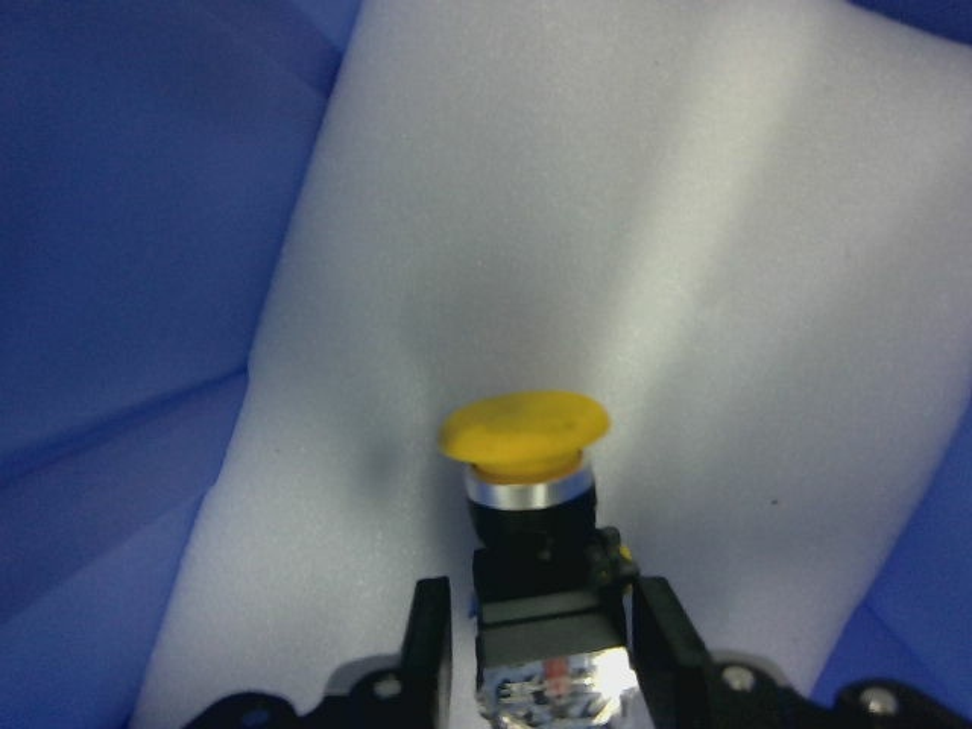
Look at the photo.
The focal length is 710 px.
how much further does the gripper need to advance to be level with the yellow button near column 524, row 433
0.006 m
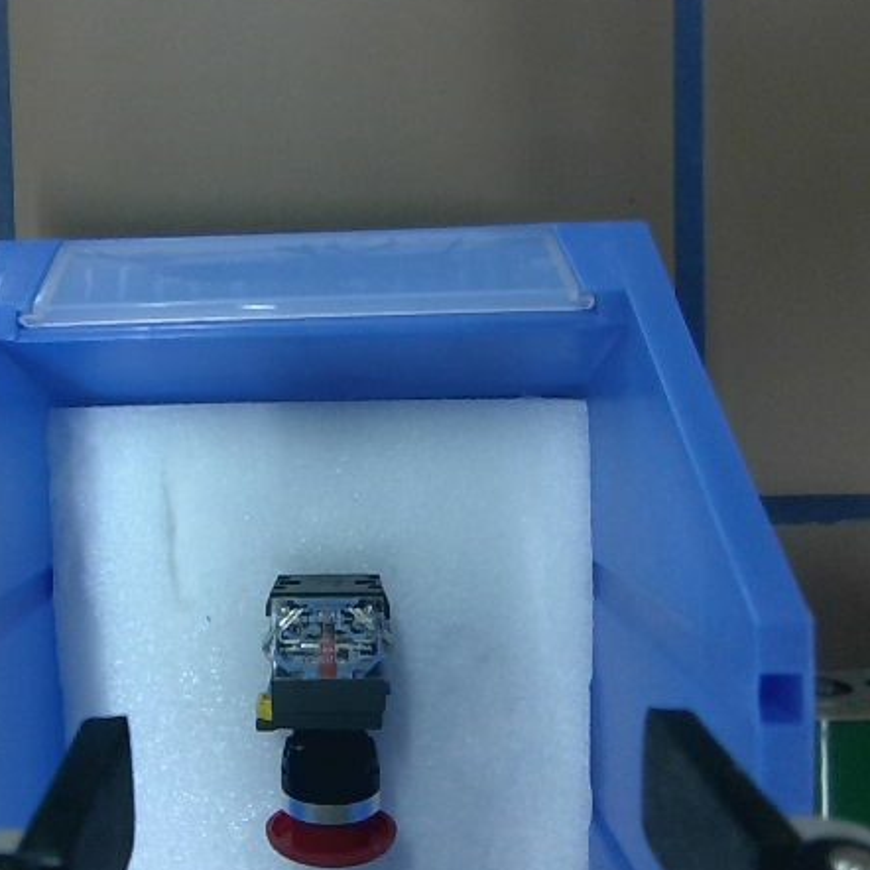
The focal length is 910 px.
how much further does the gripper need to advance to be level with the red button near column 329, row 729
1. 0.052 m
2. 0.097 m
2
